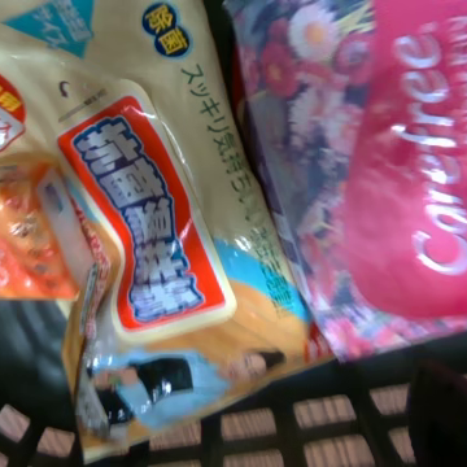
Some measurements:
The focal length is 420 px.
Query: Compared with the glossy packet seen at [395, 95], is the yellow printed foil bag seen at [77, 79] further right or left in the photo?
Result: Left
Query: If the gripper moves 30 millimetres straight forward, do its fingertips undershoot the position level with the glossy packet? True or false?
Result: True
